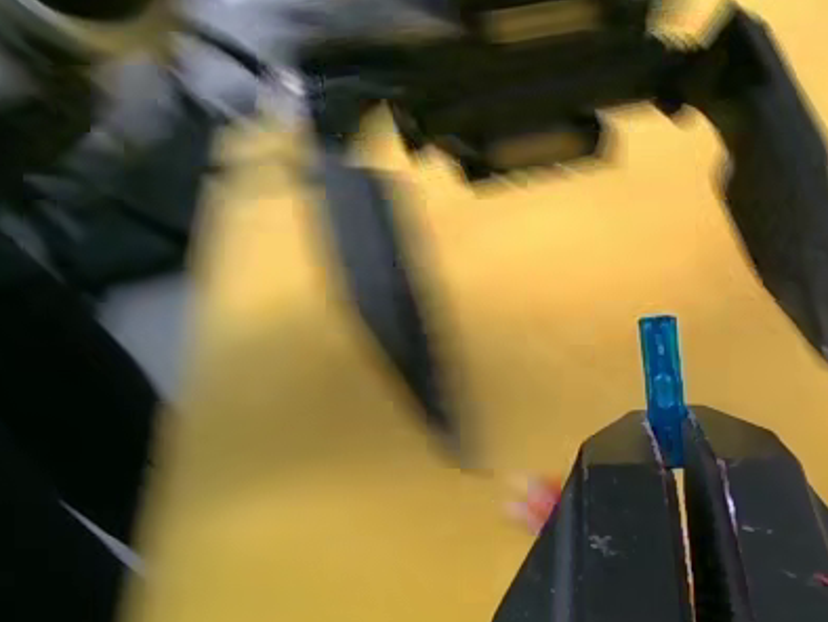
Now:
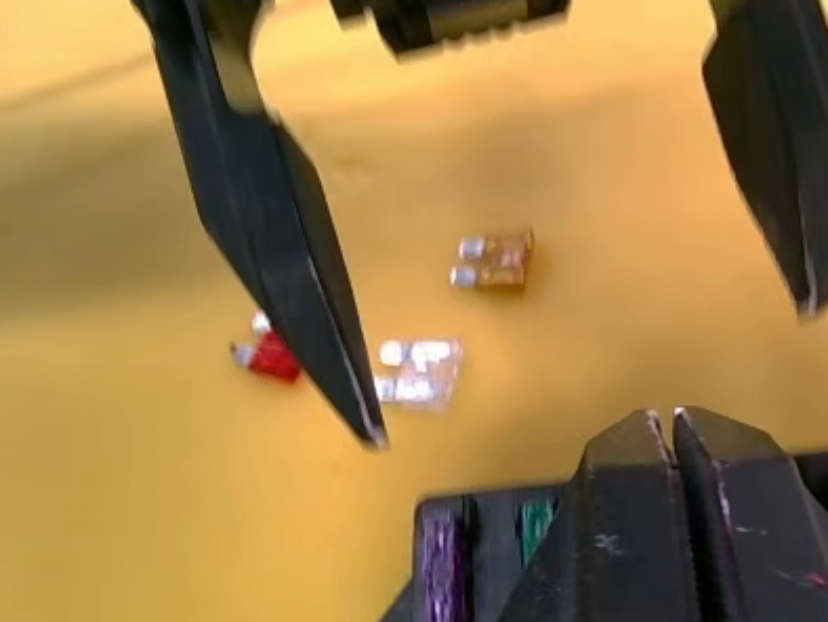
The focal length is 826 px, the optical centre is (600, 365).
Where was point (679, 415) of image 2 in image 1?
on the gripper
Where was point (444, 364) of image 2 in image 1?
hidden
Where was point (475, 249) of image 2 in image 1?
hidden
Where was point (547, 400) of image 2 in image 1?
hidden
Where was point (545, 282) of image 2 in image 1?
hidden
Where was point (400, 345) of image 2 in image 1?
hidden
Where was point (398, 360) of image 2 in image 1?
hidden
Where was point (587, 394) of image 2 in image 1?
hidden
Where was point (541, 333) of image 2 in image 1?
hidden
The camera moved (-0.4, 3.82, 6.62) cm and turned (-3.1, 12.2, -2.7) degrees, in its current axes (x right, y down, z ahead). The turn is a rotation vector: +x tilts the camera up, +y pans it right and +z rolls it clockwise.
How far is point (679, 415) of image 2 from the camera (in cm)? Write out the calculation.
Match in image 1: it moves with the camera, so can't triangulate
Depth ≈ 9.8 cm
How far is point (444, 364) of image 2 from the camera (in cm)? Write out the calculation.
Match in image 1: hidden, so can't triangulate
Depth ≈ 17.9 cm
